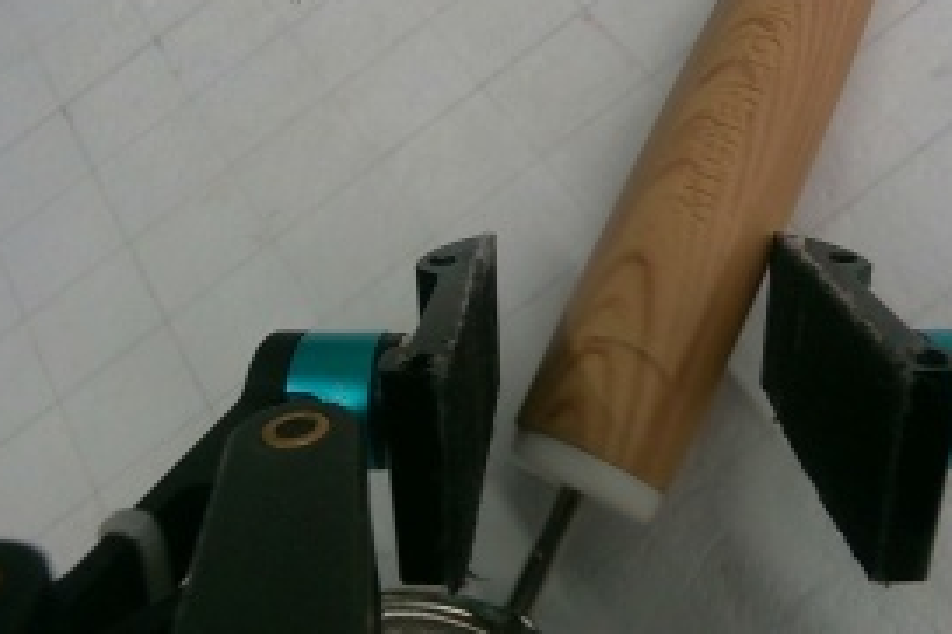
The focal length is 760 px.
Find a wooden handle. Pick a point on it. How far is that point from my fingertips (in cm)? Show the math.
Where the fingertips would meet: pixel (617, 312), depth ≈ 11.2 cm
Wooden handle: pixel (726, 180), depth ≈ 10.0 cm
Forward = object depth − fingertip depth = 10.0 − 11.2 = -1.2 cm
Right of the fingertips ≈ 1.3 cm
Down from the fingertips ≈ -1.8 cm
Total distance = √(forward² + right² + down²) = √((-1.2)² + 1.3² + (-1.8)²) = 2.5 cm
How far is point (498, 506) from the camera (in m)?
0.115
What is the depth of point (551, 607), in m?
0.109
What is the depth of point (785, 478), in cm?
10.8
